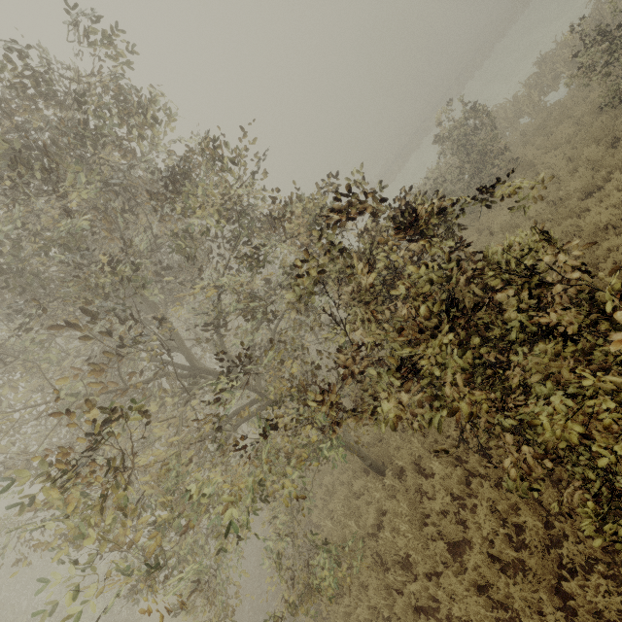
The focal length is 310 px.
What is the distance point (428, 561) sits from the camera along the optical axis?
6652mm

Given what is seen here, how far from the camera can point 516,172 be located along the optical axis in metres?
13.8

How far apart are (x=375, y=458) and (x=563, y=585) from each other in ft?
19.1

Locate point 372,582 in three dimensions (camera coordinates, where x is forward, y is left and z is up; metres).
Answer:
(7.12, -1.41, -6.22)

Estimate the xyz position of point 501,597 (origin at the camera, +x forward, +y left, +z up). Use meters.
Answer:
(5.29, -3.25, -4.87)

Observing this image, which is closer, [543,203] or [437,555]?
[437,555]

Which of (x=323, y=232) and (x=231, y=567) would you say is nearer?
(x=323, y=232)

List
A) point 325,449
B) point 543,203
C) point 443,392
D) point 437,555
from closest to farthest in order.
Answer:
point 443,392 → point 325,449 → point 437,555 → point 543,203

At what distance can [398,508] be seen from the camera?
768cm

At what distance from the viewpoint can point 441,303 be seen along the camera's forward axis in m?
3.07

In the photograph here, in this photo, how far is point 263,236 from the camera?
7.21 m

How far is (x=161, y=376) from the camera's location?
6.68 m

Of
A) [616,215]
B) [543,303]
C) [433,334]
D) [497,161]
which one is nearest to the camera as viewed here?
[433,334]

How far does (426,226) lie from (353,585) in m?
8.78

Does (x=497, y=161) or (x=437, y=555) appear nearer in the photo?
(x=437, y=555)

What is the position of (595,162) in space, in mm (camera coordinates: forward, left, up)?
(9641, -8812, 4594)

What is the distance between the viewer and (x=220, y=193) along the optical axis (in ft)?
16.5

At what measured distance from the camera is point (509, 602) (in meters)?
5.30
